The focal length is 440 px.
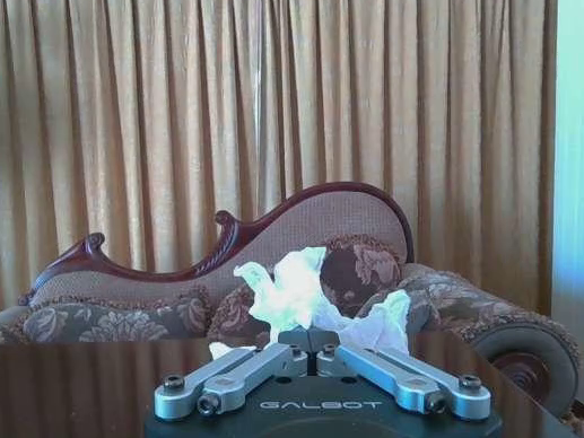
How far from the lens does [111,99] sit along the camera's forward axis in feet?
7.860

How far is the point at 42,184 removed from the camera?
95.11 inches

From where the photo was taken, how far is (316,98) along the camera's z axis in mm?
2469

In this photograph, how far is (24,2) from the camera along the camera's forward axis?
7.674 ft

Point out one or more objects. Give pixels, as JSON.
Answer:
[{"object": "tissue", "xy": [289, 288]}]

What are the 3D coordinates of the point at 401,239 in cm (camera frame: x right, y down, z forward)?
(47.2, 9.1, 190.9)

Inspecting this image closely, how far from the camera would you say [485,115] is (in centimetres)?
249.9

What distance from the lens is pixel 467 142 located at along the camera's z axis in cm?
250.5

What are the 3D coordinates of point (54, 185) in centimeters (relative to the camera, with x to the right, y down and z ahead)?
(-131.2, -18.4, 241.8)

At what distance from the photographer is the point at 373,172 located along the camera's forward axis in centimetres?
250.3

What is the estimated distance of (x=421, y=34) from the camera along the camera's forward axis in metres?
2.465

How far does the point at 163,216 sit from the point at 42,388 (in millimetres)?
1925

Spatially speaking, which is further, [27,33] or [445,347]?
[27,33]

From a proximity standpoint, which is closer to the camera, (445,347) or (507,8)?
(445,347)

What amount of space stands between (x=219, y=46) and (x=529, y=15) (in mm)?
1707

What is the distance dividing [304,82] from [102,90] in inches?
43.15

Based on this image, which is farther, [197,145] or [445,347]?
[197,145]

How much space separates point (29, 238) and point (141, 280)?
101.0cm
